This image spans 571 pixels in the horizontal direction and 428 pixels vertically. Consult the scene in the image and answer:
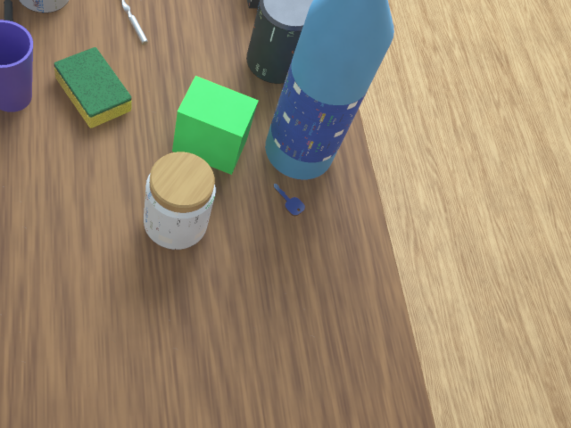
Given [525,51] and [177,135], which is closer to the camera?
[177,135]

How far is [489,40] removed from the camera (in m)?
2.148

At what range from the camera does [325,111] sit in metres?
0.773

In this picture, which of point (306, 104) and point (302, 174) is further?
point (302, 174)

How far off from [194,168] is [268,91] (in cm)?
23.7

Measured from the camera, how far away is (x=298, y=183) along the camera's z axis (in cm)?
89.3

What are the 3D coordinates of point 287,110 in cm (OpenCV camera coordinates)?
(0.2, -11.5, 80.7)

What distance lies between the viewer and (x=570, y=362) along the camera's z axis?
170.3 cm

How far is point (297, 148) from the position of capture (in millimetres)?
841

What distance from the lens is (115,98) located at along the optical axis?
86.2cm

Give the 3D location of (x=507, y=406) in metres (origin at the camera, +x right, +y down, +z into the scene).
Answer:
(0.493, 0.428, 1.619)

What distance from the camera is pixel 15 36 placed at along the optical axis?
0.814 metres

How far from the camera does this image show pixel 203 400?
2.449ft

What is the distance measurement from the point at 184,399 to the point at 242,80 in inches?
16.57

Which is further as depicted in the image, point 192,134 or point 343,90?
point 192,134

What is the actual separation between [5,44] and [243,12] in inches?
12.84

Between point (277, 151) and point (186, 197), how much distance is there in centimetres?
17.1
